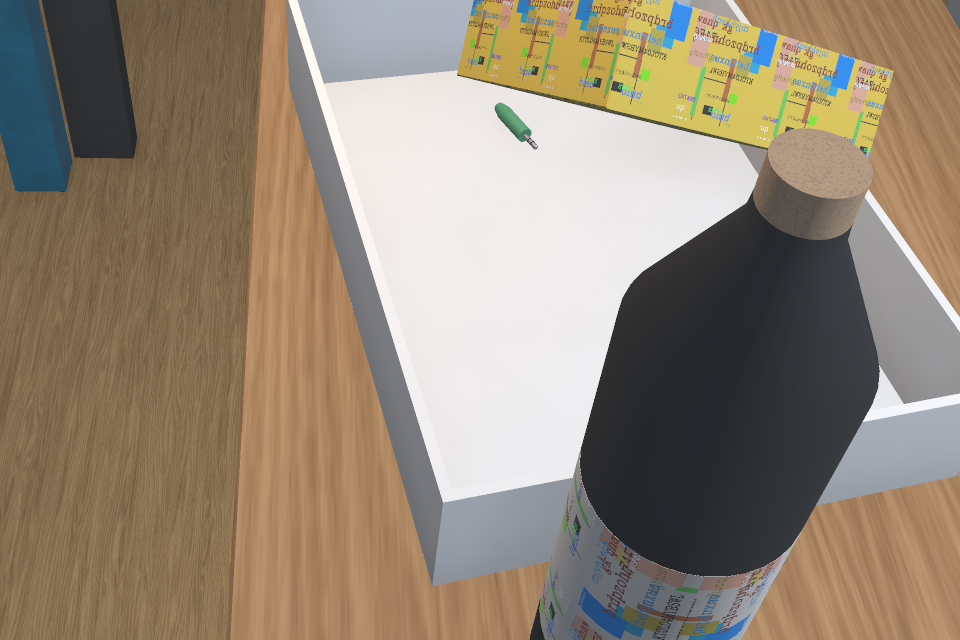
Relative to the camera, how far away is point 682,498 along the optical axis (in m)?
0.393

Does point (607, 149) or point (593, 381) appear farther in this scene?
point (607, 149)

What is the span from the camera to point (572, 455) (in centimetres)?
64.0

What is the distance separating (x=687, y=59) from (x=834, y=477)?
230 millimetres

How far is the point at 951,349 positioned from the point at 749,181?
0.696 feet

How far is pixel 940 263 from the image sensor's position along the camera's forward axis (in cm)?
77.3

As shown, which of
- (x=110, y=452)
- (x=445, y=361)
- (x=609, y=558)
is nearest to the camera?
(x=609, y=558)

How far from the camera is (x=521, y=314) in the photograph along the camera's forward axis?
70.4 centimetres

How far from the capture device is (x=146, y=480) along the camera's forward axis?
5.564 feet

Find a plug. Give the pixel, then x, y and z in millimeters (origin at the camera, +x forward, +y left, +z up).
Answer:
(514, 124), at (806, -23, 133)

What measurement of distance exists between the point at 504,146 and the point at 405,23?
0.109 m

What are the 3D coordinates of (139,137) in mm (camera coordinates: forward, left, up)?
(2177, 623, 334)

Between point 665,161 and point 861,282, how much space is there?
16.6cm

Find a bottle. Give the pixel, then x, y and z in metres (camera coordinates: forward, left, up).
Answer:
(719, 411), at (0.364, -0.073, -0.028)

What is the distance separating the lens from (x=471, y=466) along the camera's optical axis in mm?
629

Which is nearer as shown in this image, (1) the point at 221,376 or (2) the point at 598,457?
(2) the point at 598,457

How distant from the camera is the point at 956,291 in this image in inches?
29.79

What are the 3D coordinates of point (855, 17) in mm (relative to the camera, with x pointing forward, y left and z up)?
(956, -302, 243)

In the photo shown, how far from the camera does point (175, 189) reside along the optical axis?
209.5 cm
